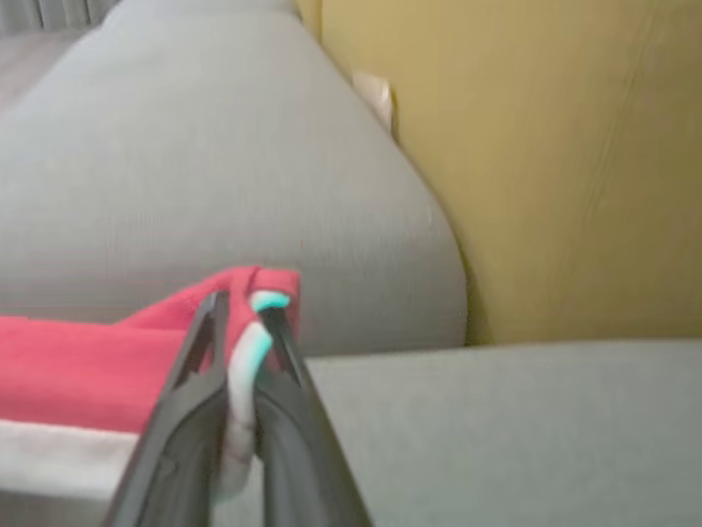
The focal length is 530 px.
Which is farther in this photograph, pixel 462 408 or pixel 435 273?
pixel 435 273

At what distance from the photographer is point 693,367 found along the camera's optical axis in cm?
33.5

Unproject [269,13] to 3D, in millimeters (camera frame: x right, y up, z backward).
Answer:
(-191, 597, -1244)

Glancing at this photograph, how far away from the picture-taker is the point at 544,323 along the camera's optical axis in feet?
1.574

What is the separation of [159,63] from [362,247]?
0.559m

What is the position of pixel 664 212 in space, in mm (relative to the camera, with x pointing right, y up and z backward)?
(212, 35, -413)

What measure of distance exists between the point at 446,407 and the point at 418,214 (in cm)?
26.4

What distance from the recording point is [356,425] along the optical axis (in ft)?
0.869

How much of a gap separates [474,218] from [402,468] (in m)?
0.337

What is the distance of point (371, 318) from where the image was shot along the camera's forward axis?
0.481 meters

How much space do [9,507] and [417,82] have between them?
0.619 metres

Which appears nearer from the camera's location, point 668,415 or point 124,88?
point 668,415

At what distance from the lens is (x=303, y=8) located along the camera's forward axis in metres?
1.449

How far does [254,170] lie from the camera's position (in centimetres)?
52.9

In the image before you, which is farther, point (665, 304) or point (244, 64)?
point (244, 64)

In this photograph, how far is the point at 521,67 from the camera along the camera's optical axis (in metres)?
0.450

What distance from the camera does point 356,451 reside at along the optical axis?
0.249 m

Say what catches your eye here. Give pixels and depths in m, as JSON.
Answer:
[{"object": "sofa", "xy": [510, 459], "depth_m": 0.255}]
